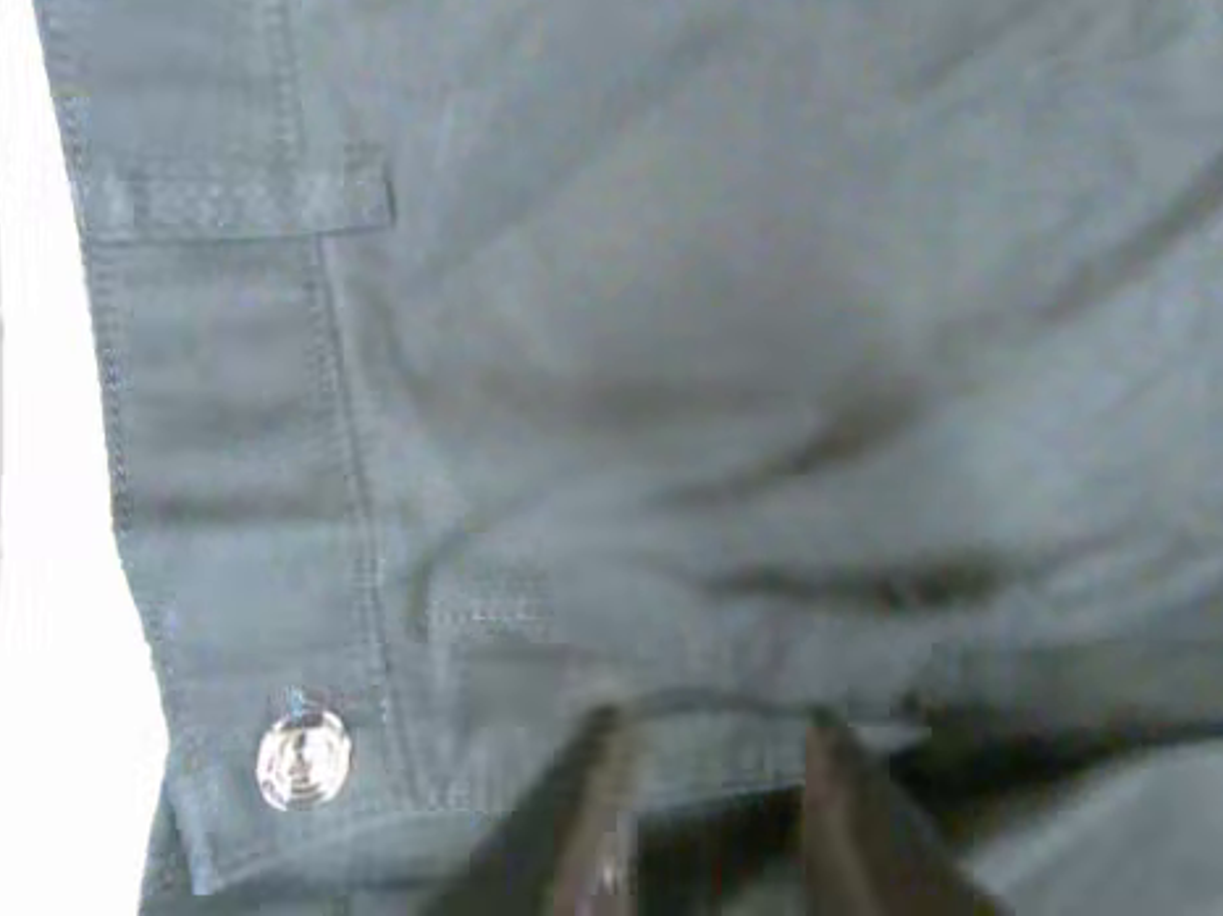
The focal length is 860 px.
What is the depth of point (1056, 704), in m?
0.247
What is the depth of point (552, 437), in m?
0.182
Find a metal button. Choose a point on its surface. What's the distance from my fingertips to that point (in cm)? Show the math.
Where the fingertips would meet: pixel (714, 747), depth ≈ 9.5 cm
Metal button: pixel (303, 754), depth ≈ 16.9 cm
Forward = object depth - fingertip depth = 16.9 - 9.5 = 7.4 cm
Right of the fingertips ≈ -8.3 cm
Down from the fingertips ≈ 2.8 cm
Distance = √(forward² + right² + down²) = √(7.4² + (-8.3)² + 2.8²) = 11.5 cm
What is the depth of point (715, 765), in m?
0.203
